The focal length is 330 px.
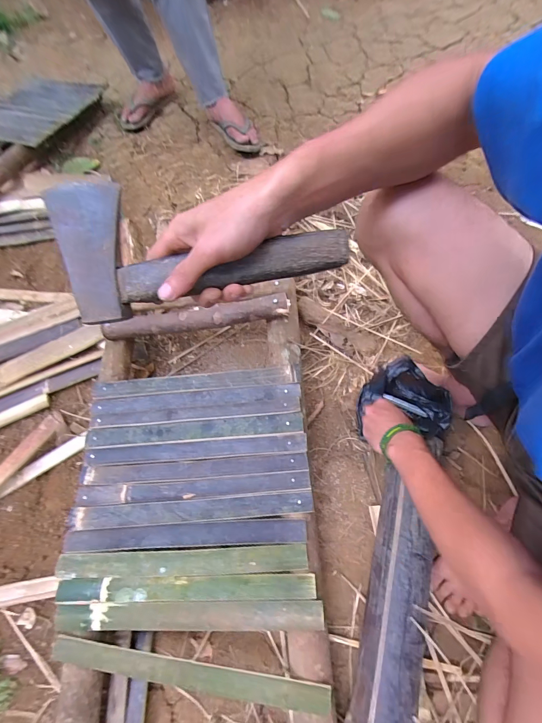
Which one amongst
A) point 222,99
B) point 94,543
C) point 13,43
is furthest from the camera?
point 13,43

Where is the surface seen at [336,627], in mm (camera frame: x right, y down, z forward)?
(109, 442, 541)

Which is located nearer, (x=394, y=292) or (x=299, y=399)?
(x=394, y=292)

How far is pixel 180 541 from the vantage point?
0.530 meters

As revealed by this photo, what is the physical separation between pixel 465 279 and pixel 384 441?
0.854 feet

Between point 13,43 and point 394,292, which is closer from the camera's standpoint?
point 394,292

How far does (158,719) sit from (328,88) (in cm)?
174.6

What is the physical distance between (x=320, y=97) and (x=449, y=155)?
3.721 ft

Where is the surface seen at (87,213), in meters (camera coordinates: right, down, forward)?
(-0.161, -0.130, 0.285)

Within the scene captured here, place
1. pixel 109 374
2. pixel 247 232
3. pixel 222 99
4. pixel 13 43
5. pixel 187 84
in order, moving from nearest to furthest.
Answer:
pixel 247 232 → pixel 109 374 → pixel 222 99 → pixel 187 84 → pixel 13 43

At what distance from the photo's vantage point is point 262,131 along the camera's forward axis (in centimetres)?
112.1

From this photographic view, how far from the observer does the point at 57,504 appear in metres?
0.667

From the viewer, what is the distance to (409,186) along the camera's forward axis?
1.141ft

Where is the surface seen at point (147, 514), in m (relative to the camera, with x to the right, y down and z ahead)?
(-0.205, 0.254, 0.541)

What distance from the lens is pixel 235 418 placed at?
1.951 feet

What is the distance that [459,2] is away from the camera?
1333mm

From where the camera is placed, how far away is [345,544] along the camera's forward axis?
59.4 cm

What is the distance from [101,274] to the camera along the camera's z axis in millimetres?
291

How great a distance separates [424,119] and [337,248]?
0.133m

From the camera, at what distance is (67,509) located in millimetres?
661

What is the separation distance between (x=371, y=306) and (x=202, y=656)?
75.5 cm

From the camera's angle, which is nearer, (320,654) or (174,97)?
(320,654)

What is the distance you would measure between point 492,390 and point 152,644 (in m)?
0.669
